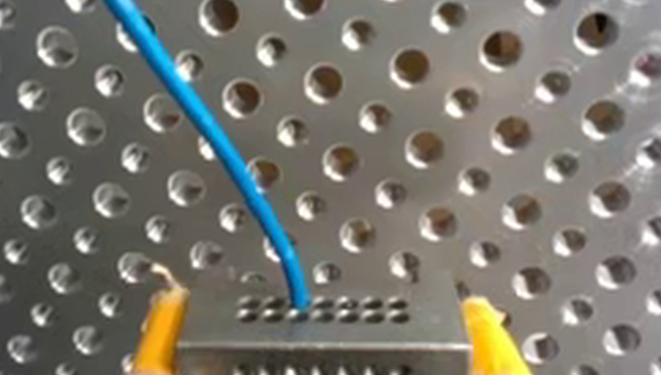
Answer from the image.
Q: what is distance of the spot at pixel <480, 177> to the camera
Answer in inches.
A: Approximately 7.9 in
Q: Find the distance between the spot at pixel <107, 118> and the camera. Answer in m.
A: Approximately 0.198 m
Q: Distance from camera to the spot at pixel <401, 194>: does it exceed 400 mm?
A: No
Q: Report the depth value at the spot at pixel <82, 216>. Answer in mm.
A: Approximately 210 mm
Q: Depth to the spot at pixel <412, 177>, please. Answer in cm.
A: Approximately 19.7 cm
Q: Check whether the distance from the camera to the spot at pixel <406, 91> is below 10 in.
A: Yes
